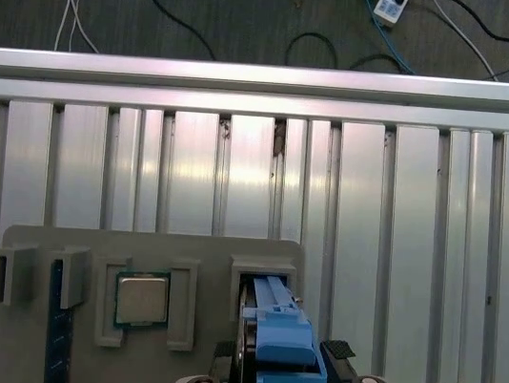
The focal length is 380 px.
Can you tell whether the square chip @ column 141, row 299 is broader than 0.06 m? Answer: No
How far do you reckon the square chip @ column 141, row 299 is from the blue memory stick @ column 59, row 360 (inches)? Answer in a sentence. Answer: The actual distance between the square chip @ column 141, row 299 and the blue memory stick @ column 59, row 360 is close to 2.6 in.
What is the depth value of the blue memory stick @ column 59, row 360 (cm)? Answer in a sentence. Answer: Seen from the camera, the blue memory stick @ column 59, row 360 lies at a depth of 24.2 cm.
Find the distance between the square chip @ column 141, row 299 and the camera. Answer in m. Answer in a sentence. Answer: The estimated depth of the square chip @ column 141, row 299 from the camera is 0.247 m.
